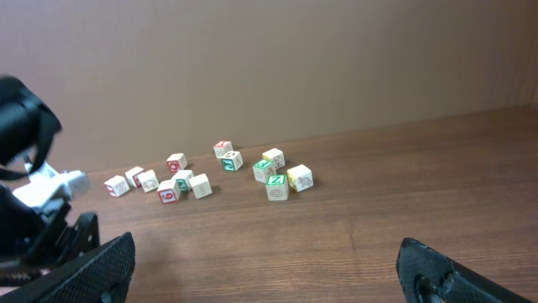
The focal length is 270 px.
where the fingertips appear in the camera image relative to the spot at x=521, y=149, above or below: Below
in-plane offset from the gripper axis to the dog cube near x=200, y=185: Left: 12 centimetres, down: 18 centimetres
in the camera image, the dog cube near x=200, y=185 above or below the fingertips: Above
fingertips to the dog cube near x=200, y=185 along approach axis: 34 centimetres
